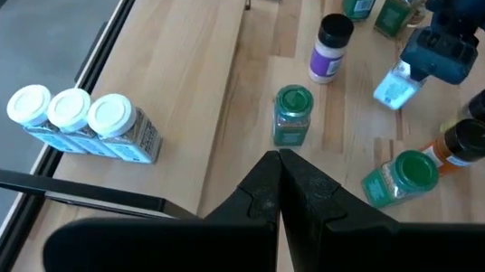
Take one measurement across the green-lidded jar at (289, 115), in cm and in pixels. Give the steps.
Real span ≈ 4.2 cm
Edges: (274, 114), (309, 117)
Span in the image = √((309 - 274)² + (117 - 114)²) = 35 px
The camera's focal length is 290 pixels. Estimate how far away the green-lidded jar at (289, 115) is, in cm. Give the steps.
Depth = focal length · real span / span in the image = 290 · 4.2 / 35 = 34.8 cm
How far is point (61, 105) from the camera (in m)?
0.299
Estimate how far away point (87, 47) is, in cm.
157.8
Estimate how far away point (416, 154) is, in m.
0.309
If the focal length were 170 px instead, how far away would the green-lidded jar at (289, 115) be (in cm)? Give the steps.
Depth = focal length · real span / span in the image = 170 · 4.2 / 35 = 20.4 cm
